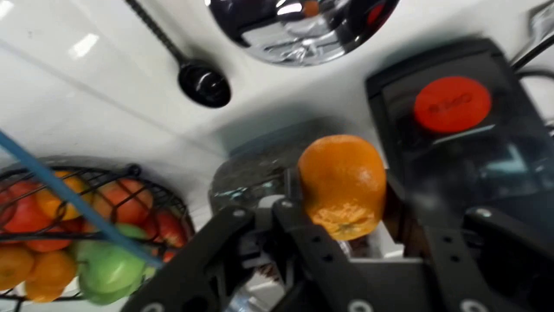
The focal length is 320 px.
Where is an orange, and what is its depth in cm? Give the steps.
Position in the image: (341, 168)
Edges: (337, 135), (351, 239)
Apparent size = √((351 - 337)² + (239 - 135)²) = 105 px
Actual size ≈ 5.1 cm
Depth = focal length · actual size / apparent size = 320 · 5.1 / 105 = 15.5 cm
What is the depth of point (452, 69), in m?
0.259
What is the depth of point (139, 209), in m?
0.363
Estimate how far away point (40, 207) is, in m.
0.327
